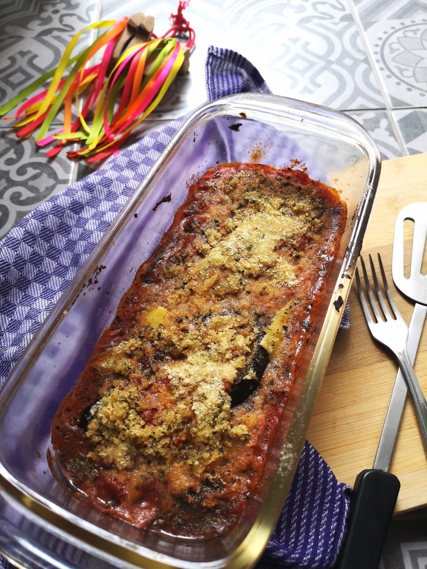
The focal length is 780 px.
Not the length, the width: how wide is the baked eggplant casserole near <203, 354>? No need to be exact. about 0.10 m
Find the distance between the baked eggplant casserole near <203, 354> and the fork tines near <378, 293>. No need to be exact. about 0.11 m
